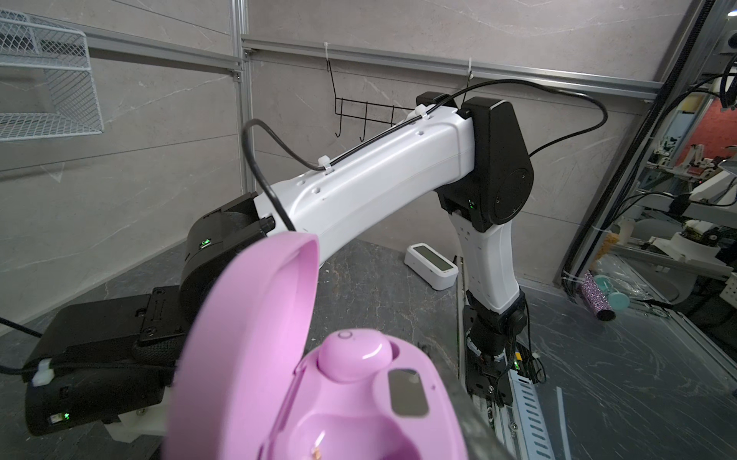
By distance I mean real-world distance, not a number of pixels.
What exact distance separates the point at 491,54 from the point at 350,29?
1.157 ft

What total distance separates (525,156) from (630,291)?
2.642 ft

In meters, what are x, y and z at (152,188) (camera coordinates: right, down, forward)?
(-0.512, -0.064, 0.608)

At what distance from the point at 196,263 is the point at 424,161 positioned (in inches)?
7.00

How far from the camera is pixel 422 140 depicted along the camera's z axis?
0.208 meters

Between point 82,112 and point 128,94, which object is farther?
point 128,94

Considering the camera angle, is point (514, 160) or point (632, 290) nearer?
point (514, 160)

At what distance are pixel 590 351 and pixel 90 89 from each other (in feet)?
3.240

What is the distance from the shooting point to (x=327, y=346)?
2.83 inches

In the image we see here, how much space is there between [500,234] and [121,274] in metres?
0.734

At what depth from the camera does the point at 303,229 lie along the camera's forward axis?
0.600 ft

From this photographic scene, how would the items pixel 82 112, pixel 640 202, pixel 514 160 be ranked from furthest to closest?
pixel 640 202 > pixel 82 112 > pixel 514 160

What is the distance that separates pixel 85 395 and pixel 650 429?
703mm

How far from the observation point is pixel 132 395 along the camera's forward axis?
0.165 meters

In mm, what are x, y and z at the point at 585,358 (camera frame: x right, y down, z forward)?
(437, 265, 515)

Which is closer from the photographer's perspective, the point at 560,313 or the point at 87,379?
the point at 87,379

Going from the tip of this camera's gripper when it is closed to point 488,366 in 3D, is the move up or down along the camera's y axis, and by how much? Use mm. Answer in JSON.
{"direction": "down", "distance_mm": 196}

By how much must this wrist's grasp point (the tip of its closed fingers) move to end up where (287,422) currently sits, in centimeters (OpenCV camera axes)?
(-1.7, -0.8, -3.7)

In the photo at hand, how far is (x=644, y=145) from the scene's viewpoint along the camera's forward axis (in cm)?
54.7

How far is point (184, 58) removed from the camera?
0.592 metres

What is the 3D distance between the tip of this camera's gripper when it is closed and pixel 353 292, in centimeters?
51.5

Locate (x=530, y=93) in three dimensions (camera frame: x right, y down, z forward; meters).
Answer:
(0.380, -0.272, 0.600)

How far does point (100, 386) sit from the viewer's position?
15.7cm

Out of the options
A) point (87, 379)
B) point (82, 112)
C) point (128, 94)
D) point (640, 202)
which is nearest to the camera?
point (87, 379)

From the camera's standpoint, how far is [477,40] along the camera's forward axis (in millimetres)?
593

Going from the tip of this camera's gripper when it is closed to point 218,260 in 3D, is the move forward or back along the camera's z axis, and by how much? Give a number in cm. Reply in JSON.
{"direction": "forward", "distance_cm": 6.0}

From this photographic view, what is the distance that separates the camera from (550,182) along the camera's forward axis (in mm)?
653
